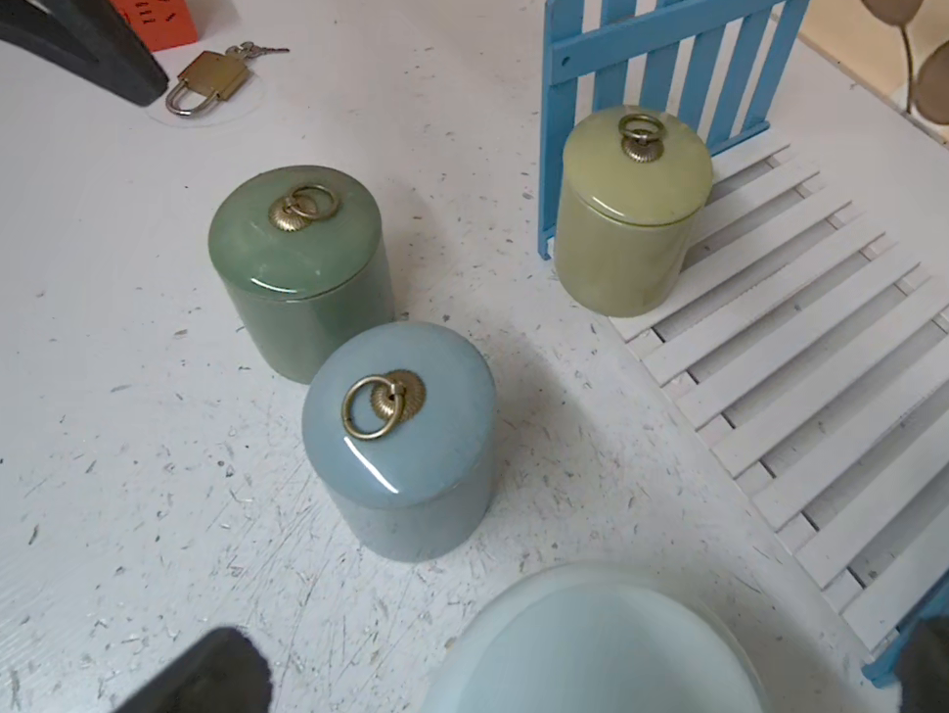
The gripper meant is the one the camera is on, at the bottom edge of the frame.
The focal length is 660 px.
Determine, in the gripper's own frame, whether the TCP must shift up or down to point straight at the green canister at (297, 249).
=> down
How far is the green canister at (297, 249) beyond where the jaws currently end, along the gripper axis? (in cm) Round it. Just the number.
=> 22
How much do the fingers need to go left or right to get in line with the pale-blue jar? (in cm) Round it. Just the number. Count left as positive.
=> 7
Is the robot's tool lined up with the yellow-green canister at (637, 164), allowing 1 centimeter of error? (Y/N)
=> N
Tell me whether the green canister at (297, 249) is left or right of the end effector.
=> left
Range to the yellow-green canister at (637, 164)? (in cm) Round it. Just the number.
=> 33
